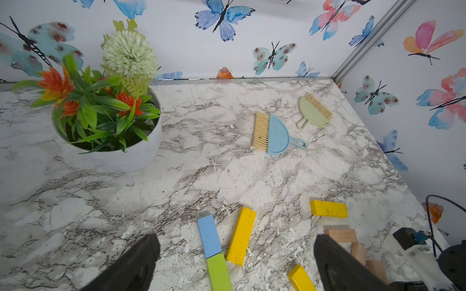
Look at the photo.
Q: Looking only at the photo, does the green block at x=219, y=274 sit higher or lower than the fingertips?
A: lower
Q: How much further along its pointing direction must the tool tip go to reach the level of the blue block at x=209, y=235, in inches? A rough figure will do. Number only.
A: 5
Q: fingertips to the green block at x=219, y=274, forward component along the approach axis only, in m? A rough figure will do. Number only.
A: 0.09
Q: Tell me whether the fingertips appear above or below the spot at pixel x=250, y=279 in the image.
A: above
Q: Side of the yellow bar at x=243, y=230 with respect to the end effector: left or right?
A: right
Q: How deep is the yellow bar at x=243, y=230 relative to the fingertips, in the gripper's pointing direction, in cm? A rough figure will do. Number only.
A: 15
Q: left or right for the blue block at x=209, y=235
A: left
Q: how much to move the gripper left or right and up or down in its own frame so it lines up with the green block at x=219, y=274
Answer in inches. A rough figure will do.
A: 1 left; 8 down
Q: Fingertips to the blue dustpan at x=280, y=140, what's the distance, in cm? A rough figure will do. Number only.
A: 38
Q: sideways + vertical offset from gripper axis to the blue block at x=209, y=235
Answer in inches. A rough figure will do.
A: 2 left; 7 down
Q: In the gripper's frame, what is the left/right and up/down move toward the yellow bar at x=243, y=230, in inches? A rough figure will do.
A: 1 right; 7 down
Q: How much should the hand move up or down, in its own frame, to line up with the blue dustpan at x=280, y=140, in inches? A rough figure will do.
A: 4 down
